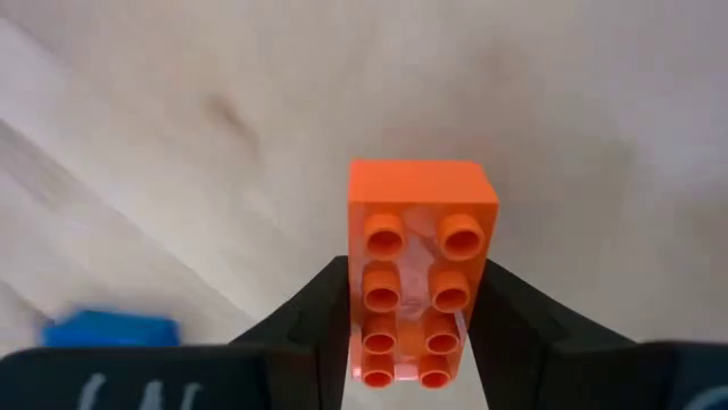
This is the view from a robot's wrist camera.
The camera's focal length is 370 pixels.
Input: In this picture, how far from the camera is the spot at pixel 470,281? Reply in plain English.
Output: Depth: 8.3 cm.
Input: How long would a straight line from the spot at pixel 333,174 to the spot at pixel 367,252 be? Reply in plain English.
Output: Looks like 6.9 cm.
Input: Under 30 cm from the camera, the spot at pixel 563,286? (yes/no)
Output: Yes
